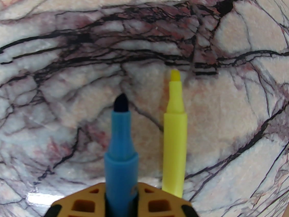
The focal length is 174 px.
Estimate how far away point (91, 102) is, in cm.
10.8
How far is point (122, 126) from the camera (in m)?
0.07
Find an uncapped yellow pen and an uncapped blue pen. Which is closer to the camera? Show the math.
Uncapped yellow pen: pixel (175, 133), depth ~ 9.8 cm
Uncapped blue pen: pixel (121, 138), depth ~ 6.8 cm
Compare the depths: 6.8 < 9.8
Answer: uncapped blue pen
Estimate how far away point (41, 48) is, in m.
0.11
